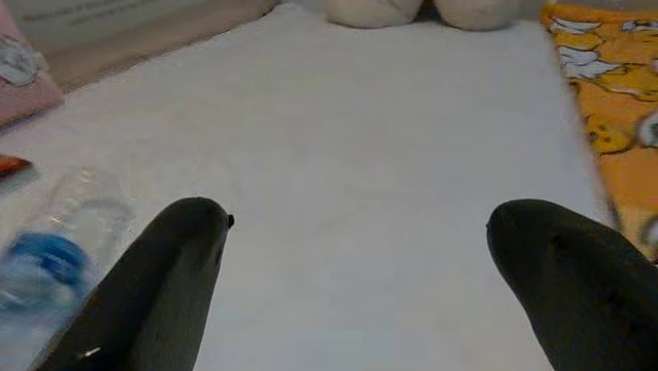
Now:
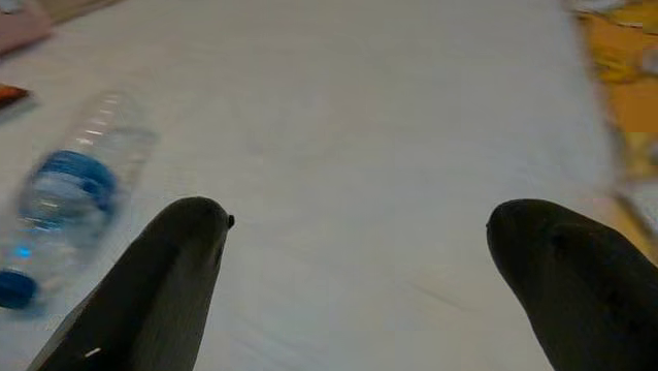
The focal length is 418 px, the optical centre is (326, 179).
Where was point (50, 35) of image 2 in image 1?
[58, 103]
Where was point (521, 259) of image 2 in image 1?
on the gripper
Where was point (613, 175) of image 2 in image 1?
hidden
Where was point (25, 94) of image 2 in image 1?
[26, 164]
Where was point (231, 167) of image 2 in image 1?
hidden
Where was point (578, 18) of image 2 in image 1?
[569, 83]
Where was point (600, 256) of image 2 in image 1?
on the gripper
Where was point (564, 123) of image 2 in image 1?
[557, 196]
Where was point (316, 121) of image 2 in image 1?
[306, 193]
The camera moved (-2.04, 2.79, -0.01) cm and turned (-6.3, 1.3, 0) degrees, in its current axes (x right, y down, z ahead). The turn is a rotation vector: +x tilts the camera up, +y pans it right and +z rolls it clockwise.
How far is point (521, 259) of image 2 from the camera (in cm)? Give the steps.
Same point in image 1: it moves with the camera, so can't triangulate
Depth by eye ~ 8.7 cm
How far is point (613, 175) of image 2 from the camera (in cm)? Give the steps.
Same point in image 1: hidden, so can't triangulate
Depth by eye ~ 35.2 cm
